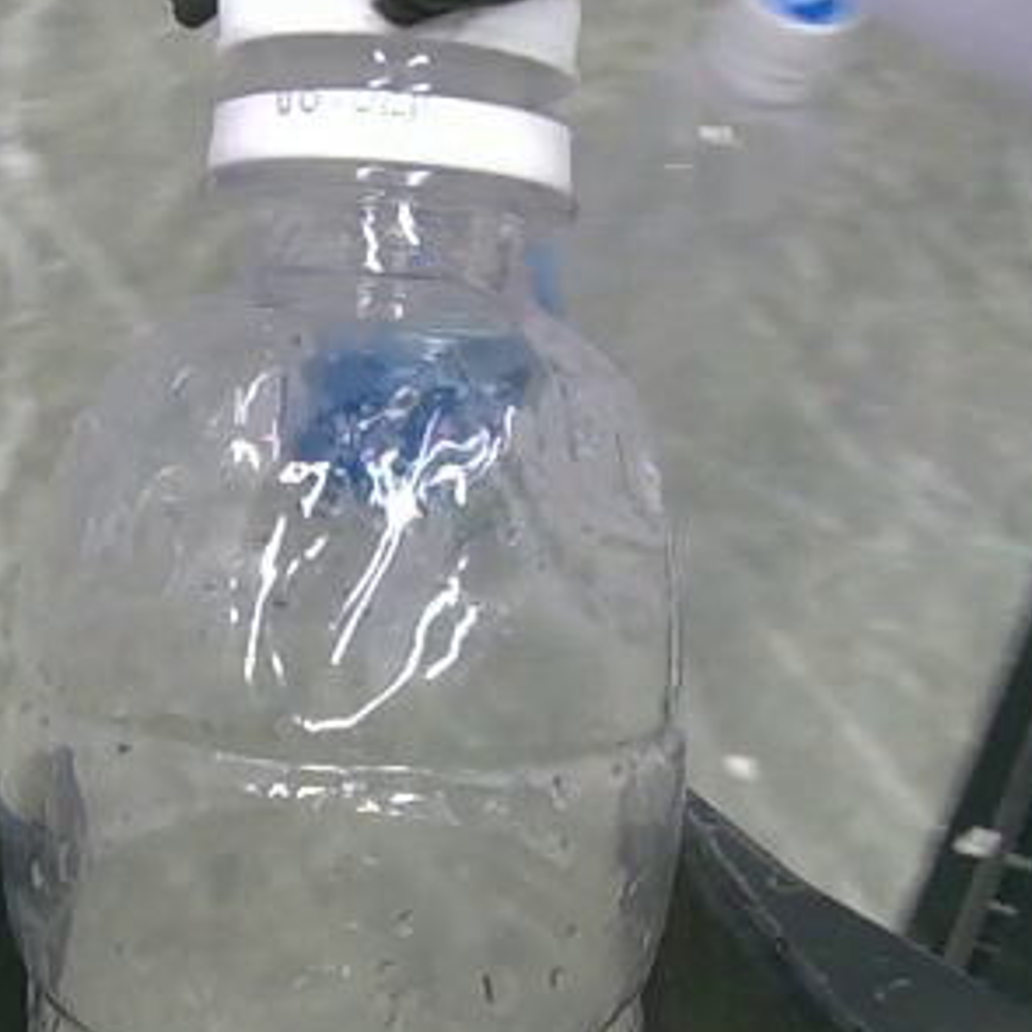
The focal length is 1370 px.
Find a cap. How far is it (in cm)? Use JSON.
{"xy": [781, 33], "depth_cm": 33.7}
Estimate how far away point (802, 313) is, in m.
0.590
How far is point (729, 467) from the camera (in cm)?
54.3
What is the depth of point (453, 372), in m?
0.104
